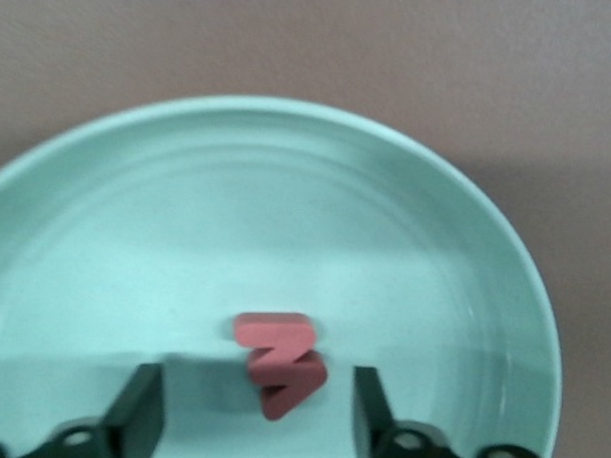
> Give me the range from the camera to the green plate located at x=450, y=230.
The green plate located at x=450, y=230 sits about 15.7 cm away.
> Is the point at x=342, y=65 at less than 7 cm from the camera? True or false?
false
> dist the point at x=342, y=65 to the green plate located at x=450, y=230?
I get 6.0 cm.
